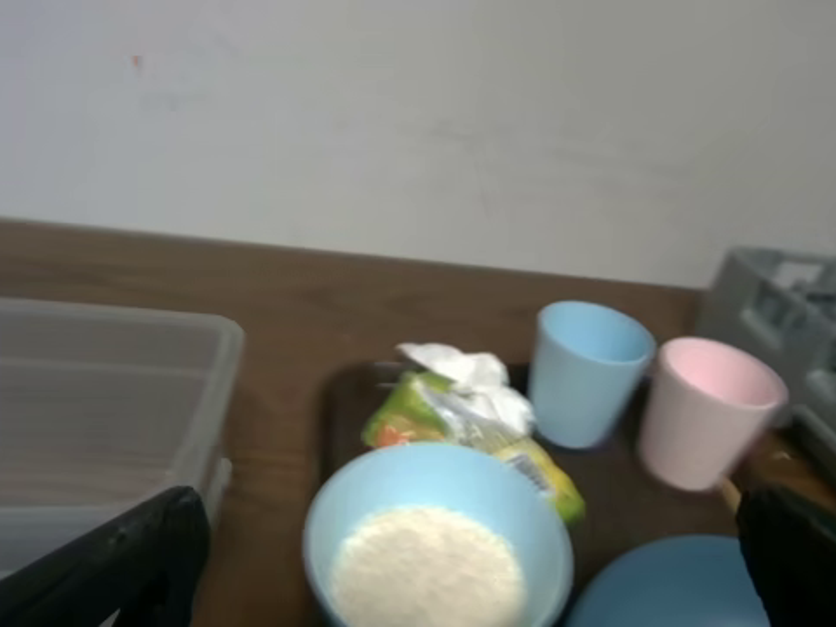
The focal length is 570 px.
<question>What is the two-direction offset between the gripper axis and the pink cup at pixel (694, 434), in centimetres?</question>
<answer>13.4 to the right, then 14.7 down</answer>
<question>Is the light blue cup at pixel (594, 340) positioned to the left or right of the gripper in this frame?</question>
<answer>right</answer>
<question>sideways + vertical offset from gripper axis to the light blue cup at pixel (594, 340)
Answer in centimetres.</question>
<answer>8.4 to the right, then 12.0 down</answer>
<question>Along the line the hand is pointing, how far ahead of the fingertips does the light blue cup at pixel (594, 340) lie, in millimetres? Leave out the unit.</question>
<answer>281</answer>
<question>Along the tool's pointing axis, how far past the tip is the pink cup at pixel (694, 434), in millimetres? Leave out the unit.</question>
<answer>209</answer>
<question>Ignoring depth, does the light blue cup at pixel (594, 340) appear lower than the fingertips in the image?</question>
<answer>no</answer>
